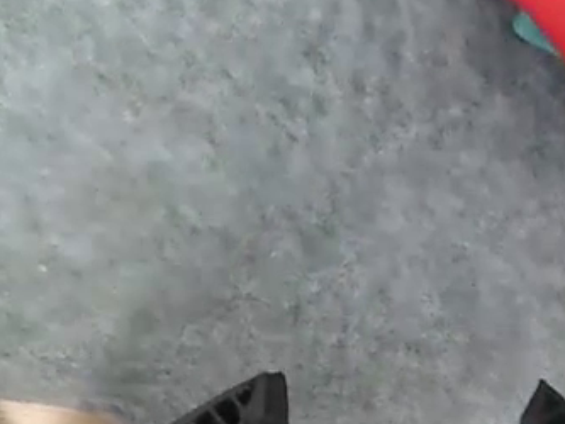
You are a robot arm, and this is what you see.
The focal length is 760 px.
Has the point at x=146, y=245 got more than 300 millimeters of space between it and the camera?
no
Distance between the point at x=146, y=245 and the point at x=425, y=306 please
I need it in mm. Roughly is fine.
75 millimeters
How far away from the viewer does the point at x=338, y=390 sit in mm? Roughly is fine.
211 millimeters
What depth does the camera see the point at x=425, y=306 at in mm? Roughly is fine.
201 millimeters
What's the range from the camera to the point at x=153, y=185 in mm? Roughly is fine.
196 millimeters
